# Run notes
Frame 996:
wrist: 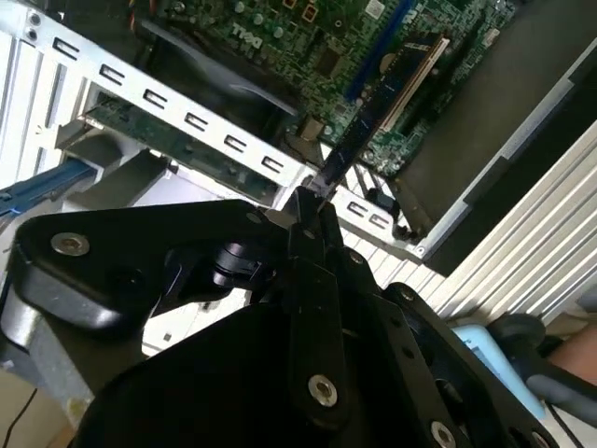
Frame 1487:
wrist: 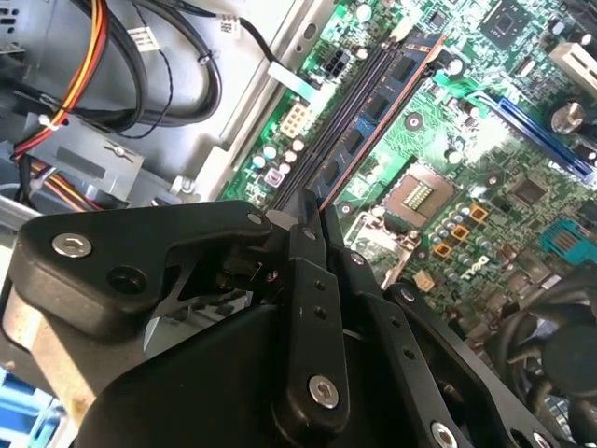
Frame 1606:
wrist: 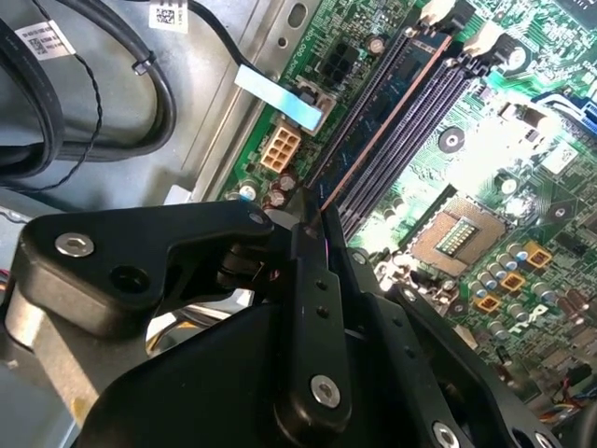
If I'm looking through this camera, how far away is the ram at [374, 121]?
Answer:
~15.1 centimetres.
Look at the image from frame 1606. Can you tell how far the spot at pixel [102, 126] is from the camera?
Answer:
~17.3 centimetres.
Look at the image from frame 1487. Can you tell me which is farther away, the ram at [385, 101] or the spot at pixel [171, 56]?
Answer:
The spot at pixel [171, 56].
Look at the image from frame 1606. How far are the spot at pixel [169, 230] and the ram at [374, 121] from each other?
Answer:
~10.0 centimetres.
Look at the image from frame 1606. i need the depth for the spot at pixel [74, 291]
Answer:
~6.2 centimetres.
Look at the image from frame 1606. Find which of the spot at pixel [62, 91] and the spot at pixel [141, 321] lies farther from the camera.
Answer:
The spot at pixel [62, 91].
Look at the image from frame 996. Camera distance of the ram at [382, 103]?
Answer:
~14.4 centimetres.
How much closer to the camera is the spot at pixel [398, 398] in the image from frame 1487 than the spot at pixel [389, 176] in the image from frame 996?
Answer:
29.6 centimetres.
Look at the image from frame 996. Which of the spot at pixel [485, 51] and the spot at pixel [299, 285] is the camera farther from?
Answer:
The spot at pixel [485, 51].
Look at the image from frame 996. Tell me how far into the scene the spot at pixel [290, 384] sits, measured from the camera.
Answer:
~6.0 centimetres.
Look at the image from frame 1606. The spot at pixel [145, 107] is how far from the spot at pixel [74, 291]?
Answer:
~13.0 centimetres.
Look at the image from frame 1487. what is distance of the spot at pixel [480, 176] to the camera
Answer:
~25.7 centimetres.
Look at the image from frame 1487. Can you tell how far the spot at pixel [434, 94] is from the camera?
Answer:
~23.0 centimetres.
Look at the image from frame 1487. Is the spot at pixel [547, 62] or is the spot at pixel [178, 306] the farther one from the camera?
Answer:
The spot at pixel [547, 62].
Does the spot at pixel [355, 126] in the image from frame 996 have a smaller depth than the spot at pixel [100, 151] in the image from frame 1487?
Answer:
Yes.
